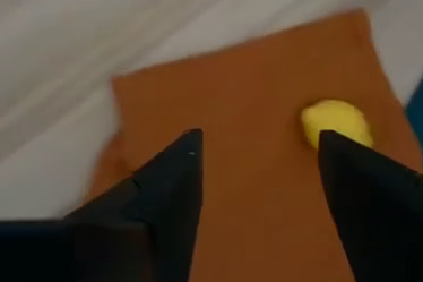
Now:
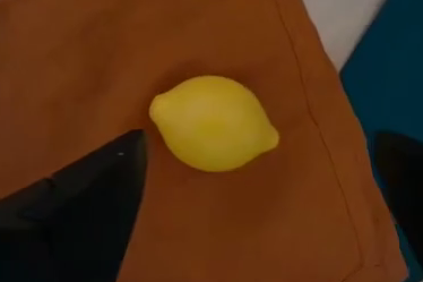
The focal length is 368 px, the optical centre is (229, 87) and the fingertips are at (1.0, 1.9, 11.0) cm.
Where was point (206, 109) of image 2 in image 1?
[337, 114]
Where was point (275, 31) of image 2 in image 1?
[366, 79]
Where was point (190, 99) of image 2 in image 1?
[325, 109]
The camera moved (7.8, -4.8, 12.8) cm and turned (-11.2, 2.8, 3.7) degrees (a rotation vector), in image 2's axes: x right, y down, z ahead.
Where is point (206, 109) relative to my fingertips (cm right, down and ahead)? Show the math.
In image 1: (337, 114)
Lens distortion: small
Corrected for the turn = (337, 114) rotated by (11.2, -2.8, -3.7) degrees = (318, 36)
Parallax in x = 318 - 206 = 112 px
Pixels from centre = 318 - 229 = 89 px
Depth = (focal length * move right - pixels from centre * move ahead) / parallax = (368 * 7.8 - 89 * 12.8) / 112 = (2870.4 - 1139.2) / 112 = 1731.2 / 112 = 15.5 cm
Right of the camera = (x - centre x) * depth / focal length = (206 - 229) * 15.5 / 368 = -1.0 cm
Down from the camera = (y - centre y) * depth / focal length = (109 - 87) * 15.5 / 368 = 0.9 cm
From the fingertips = (right, down, depth) - fingertips = (-1.0, 0.9, 15.5) - (1.0, 1.9, 11.0) = (-2.0, -1.0, 4.5) cm
Between the fingers? no
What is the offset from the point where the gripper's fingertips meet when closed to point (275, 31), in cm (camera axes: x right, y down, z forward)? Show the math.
In image 1: (366, 79)
Lens distortion: small
Corrected for the turn = (366, 79) rotated by (11.2, -2.8, -3.7) degrees = (346, -2)
Parallax in x = 346 - 275 = 71 px
Pixels from centre = 346 - 229 = 117 px
Depth = (focal length * move right - pixels from centre * move ahead) / parallax = (368 * 7.8 - 117 * 12.8) / 71 = (2870.4 - 1497.6) / 71 = 1372.8 / 71 = 19.3 cm
Right of the camera = (x - centre x) * depth / focal length = (275 - 229) * 19.3 / 368 = 2.4 cm
Down from the camera = (y - centre y) * depth / focal length = (31 - 87) * 19.3 / 368 = -2.9 cm
From the fingertips = (right, down, depth) - fingertips = (2.4, -2.9, 19.3) - (1.0, 1.9, 11.0) = (1.4, -4.8, 8.3) cm
Between the fingers? no
